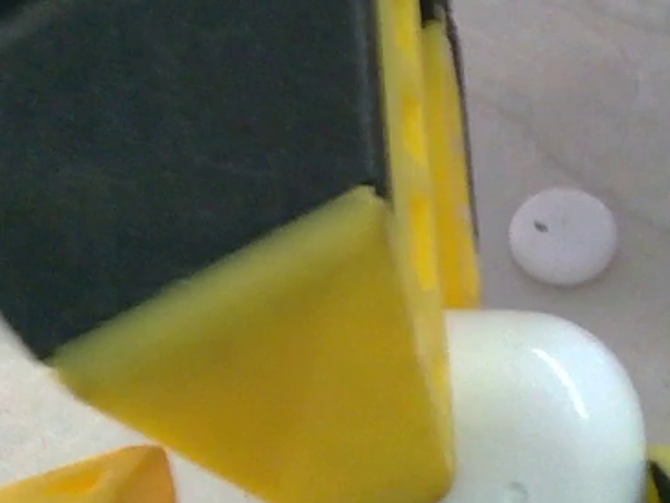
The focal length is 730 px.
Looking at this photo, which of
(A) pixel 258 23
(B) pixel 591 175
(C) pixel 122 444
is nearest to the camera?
(A) pixel 258 23

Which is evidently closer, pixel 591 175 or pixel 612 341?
pixel 612 341

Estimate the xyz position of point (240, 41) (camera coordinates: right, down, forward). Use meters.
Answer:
(-0.008, -0.017, 0.060)

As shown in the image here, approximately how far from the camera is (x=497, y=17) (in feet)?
1.49

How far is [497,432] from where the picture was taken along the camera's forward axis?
0.08 metres

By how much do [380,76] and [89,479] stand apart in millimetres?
57

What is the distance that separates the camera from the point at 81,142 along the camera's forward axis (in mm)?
63

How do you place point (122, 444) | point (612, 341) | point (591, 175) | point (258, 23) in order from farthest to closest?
point (591, 175)
point (122, 444)
point (612, 341)
point (258, 23)

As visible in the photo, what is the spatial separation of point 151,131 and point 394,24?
2.4cm

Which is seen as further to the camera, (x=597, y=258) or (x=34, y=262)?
(x=597, y=258)

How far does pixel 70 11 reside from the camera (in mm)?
64

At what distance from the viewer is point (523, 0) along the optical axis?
0.46 metres

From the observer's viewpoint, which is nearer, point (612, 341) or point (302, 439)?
point (302, 439)

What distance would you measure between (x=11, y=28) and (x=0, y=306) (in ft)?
0.08

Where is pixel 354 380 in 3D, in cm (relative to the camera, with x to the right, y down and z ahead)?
(0.2, 1.2, 6.6)

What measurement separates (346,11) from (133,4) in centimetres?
1.9

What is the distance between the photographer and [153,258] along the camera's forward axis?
0.06 m

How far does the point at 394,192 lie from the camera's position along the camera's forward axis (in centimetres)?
6.0

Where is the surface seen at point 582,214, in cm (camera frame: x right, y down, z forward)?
(11.7, -1.7, 33.4)

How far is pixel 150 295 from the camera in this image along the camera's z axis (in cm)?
6.2

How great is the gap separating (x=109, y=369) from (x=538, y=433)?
4.7 centimetres

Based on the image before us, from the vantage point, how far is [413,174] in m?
0.07

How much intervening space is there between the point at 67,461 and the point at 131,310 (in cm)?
30.7
